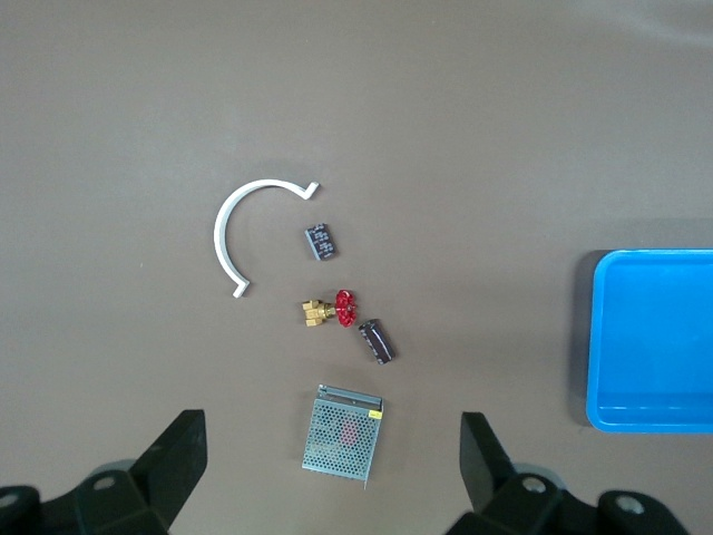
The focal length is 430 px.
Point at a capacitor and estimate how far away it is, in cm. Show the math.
Location: (375, 340)
Edges: (366, 320), (388, 361)
Span in the image = sqrt((388 - 366)**2 + (361 - 320)**2) = 47 px
Physical span ~ 6.8 cm
Distance from the camera = focal length * physical span / span in the image = 430 * 6.8 / 47 = 62.2 cm
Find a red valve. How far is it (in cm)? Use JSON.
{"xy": [343, 309], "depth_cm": 59.2}
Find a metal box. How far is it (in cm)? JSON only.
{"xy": [343, 436], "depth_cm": 62.1}
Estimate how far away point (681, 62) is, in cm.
58.8
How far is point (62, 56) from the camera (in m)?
0.609
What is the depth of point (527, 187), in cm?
61.2
